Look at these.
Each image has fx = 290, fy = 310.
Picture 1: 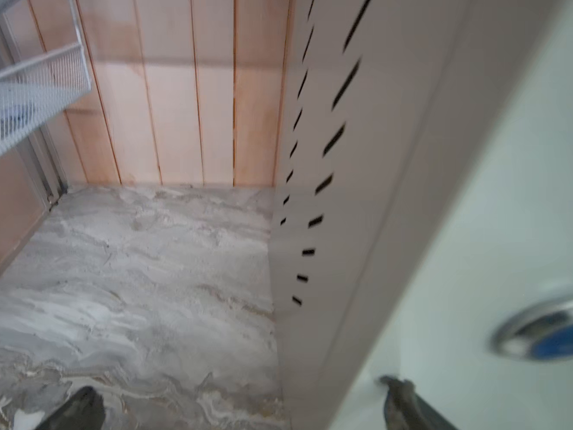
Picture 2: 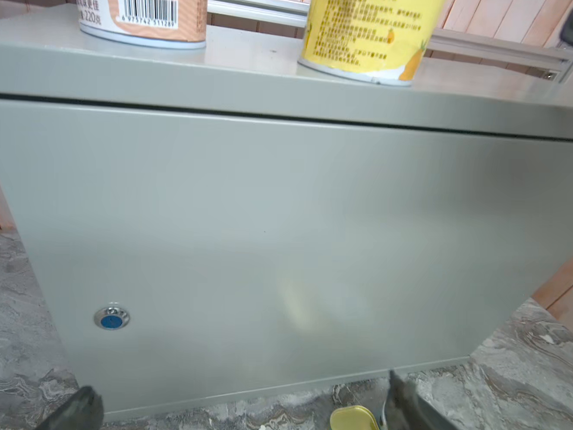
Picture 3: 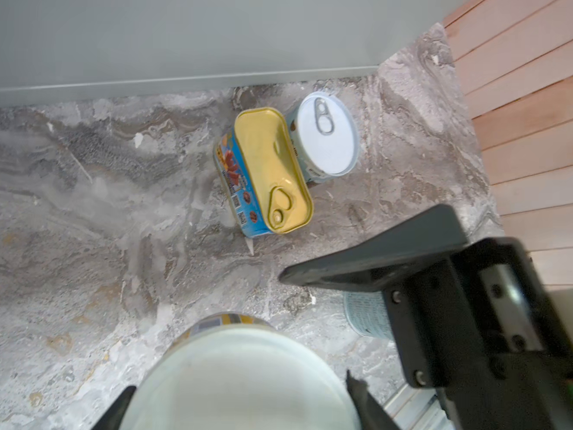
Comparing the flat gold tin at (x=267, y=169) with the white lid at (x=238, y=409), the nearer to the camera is the white lid.
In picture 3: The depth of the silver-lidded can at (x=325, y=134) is 28 centimeters.
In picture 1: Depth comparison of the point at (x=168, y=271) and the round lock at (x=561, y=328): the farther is the point at (x=168, y=271).
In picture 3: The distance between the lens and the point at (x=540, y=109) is 63 centimeters.
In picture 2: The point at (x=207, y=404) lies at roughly 33 centimeters from the camera.
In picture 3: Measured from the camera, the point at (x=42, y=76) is 17 centimeters away.
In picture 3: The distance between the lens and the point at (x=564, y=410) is 12 centimeters.
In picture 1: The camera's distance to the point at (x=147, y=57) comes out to 36 centimeters.
